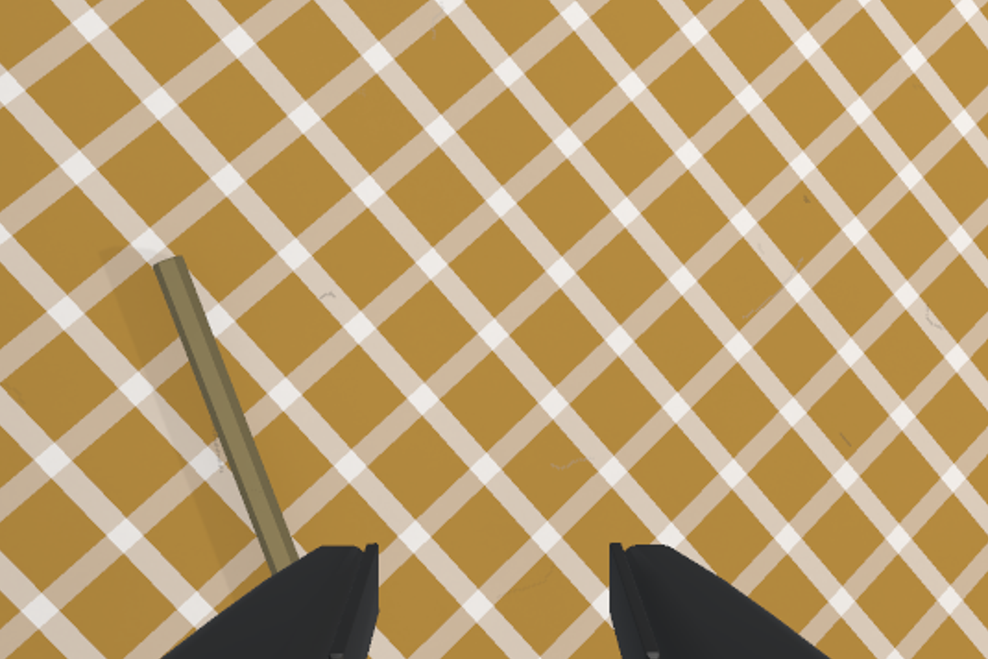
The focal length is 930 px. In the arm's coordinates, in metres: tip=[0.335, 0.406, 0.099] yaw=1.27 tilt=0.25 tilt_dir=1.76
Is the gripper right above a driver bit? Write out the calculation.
Driver bit: pixel (226, 412)
Going straight down, the gripper lands at: (428, 485)
Offset right in the image ≈ -0.036 m
Offset up in the image ≈ 0.015 m
Image right, in the arm's axes = (cos(yaw), sin(yaw)) = (cos(1.27), sin(1.27)) = (0.296, 0.955)
Image up, in the arm's axes = (-sin(yaw), cos(yaw)) = (-0.955, 0.296)
Move = offset right * image right + offset up * image up = -0.036 * (0.296, 0.955) + 0.015 * (-0.955, 0.296) = (-0.025, -0.030) m
New position = tip + move = (0.335, 0.406) + (-0.025, -0.030) = (0.310, 0.376) m
Distance to move = sqrt((-0.025)^2 + (-0.030)^2) = 0.039 m
Lined up (within 0.02 m)? 0.039 >= 0.02, so no
